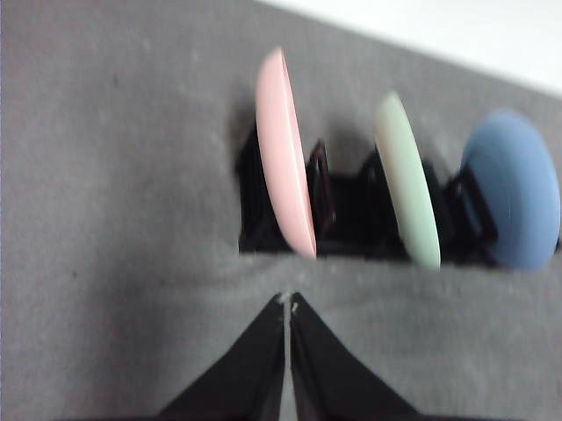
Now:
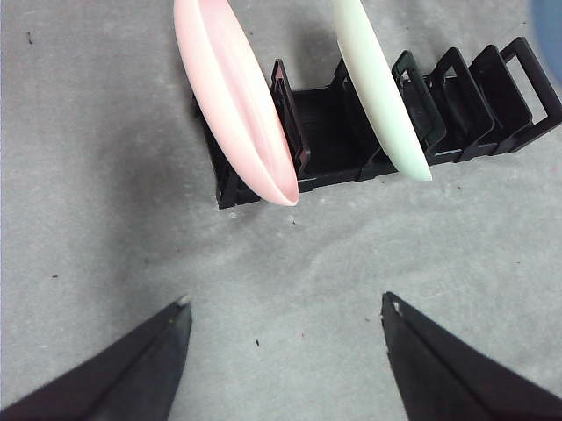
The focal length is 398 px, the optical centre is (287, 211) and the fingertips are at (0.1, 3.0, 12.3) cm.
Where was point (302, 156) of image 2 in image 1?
[326, 222]
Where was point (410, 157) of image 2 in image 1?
[426, 242]
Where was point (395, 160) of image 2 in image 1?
[410, 243]
